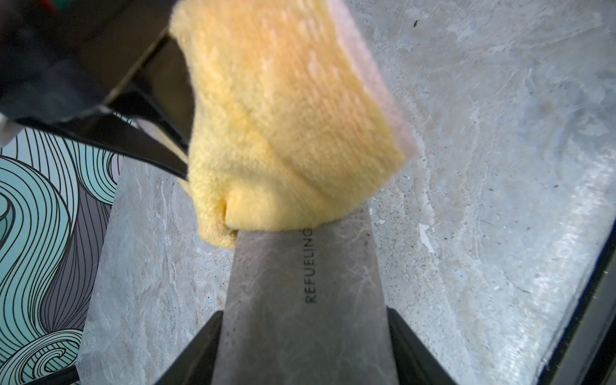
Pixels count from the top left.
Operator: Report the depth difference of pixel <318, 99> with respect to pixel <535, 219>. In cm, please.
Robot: Looks like -8.5 centimetres.
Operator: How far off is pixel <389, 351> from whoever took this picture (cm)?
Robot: Pixel <389, 351> sits about 8.0 centimetres away.
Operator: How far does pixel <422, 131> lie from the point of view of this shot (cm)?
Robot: Roughly 17.7 centimetres.
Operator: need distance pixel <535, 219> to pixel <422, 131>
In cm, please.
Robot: Roughly 9.1 centimetres in a straight line.
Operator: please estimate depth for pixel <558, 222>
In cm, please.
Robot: Maybe 13.4 centimetres.
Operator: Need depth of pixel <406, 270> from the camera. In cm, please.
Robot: 17.7 centimetres from the camera.
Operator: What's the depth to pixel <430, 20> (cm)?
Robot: The depth is 18.0 centimetres.
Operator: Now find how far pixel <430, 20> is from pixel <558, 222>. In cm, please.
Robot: Close to 16.8 centimetres.
